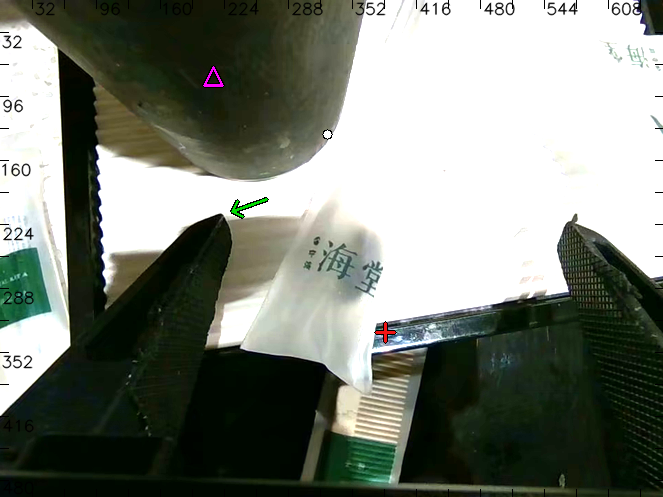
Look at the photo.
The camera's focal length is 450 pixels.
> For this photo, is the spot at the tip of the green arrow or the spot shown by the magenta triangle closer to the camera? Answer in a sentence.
The spot shown by the magenta triangle is in front.
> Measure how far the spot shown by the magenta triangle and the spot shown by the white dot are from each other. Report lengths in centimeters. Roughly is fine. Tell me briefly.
About 6 cm, straight-line.
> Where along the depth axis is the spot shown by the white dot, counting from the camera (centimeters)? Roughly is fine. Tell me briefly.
About 13 cm from the camera.
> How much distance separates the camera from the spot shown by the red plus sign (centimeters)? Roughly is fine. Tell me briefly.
13 cm or so.
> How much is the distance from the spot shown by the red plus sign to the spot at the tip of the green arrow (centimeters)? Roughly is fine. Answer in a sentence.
That's roughly 6 cm.
